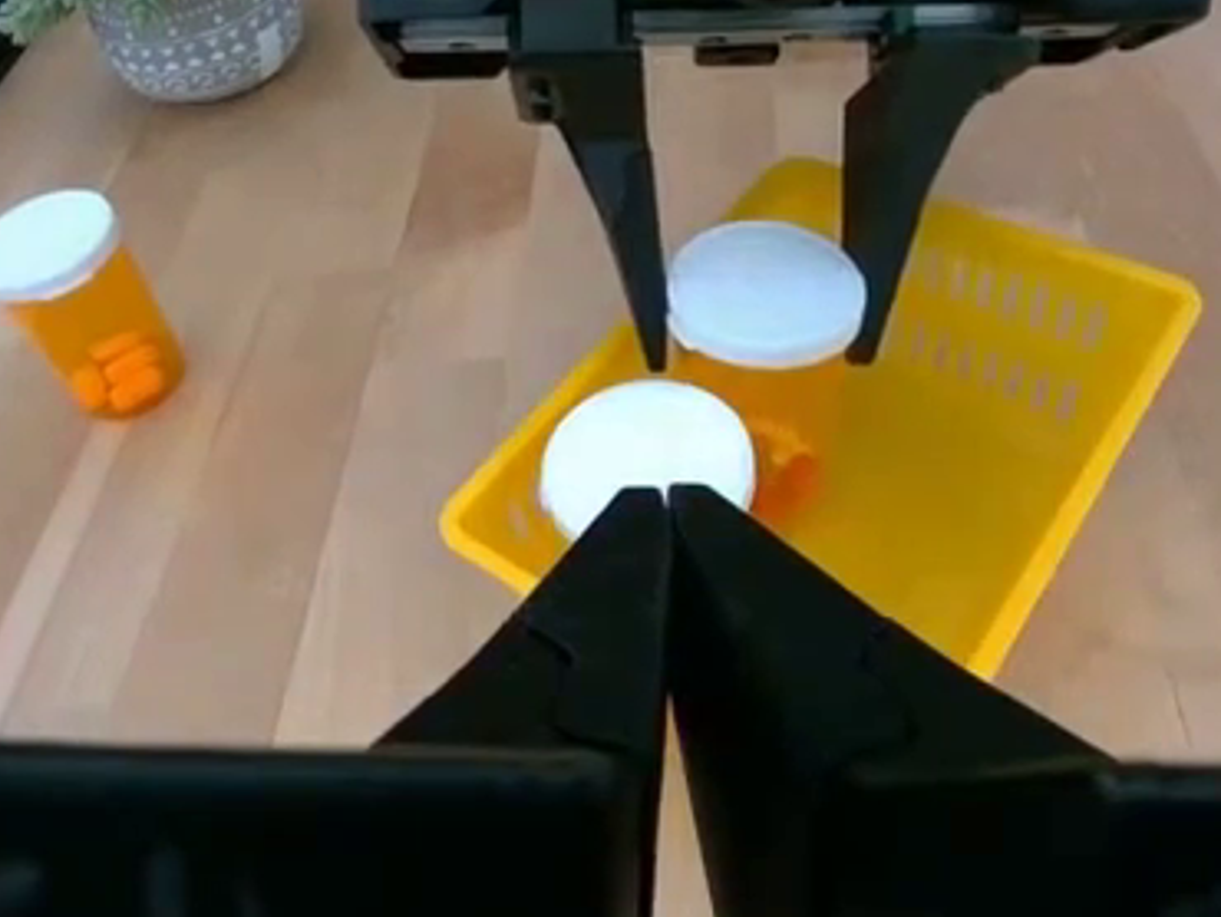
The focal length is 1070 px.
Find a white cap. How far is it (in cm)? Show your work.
Location: (767, 288)
Edges: (671, 295), (862, 295)
Size in the image = 862 − 671 = 191 px
Physical size ≈ 4.1 cm
Depth = focal length × physical size ÷ size in the image = 1070 × 4.1 ÷ 191 = 23.0 cm
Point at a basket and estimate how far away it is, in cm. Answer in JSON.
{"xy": [1037, 324], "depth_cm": 27.3}
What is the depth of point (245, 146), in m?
0.452
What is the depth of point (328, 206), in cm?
41.3
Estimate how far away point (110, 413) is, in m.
0.349
